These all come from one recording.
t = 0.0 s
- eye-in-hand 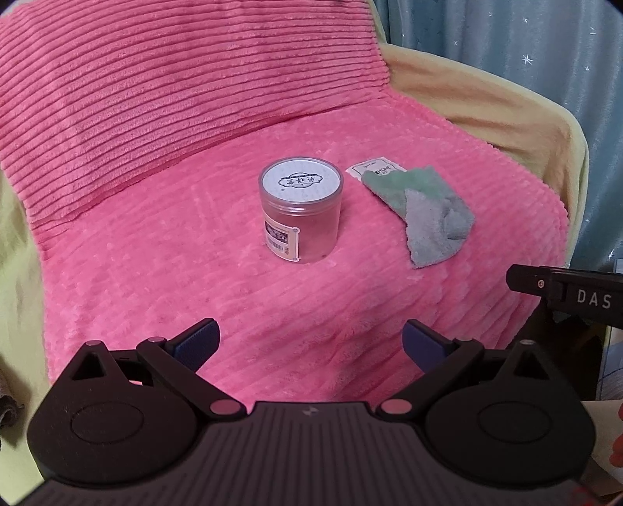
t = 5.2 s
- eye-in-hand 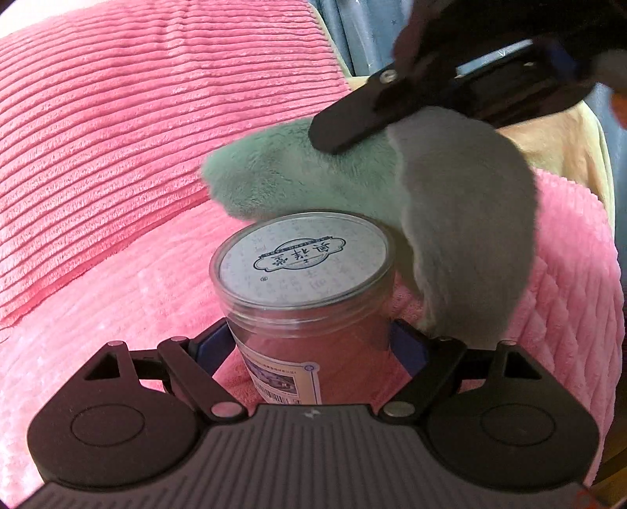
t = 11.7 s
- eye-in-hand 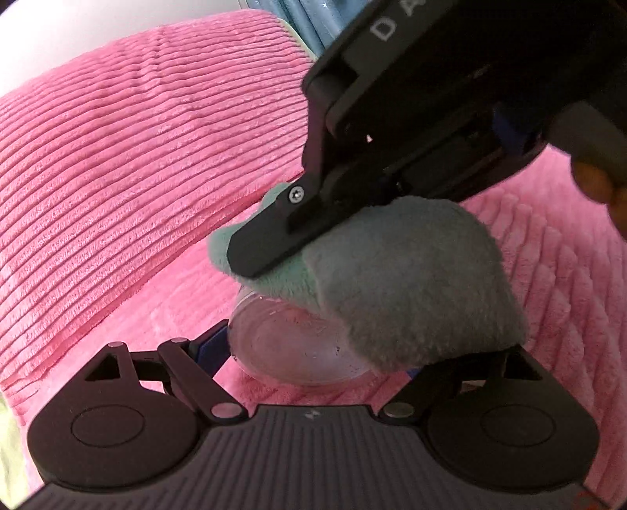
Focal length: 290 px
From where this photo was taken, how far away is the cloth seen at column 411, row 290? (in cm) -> 8.7
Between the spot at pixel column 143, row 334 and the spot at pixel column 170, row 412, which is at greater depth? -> spot at pixel column 143, row 334
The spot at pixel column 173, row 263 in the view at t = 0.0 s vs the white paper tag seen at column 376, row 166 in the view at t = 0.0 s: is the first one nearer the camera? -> Yep
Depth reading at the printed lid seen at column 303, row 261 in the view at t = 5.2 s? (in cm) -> 11.1
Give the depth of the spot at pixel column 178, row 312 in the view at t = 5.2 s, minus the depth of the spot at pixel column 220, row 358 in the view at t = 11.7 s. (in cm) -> 10.6
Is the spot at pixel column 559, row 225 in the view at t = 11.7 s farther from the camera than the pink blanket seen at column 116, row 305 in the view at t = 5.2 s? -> Nope
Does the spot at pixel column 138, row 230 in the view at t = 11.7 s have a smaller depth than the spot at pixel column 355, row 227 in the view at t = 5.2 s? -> Nope
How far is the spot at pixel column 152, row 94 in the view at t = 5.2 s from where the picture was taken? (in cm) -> 32.4
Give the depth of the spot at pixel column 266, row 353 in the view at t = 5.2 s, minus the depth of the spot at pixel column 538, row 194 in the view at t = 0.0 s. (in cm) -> -30.7
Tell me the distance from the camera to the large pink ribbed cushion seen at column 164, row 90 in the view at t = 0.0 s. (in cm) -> 37.6
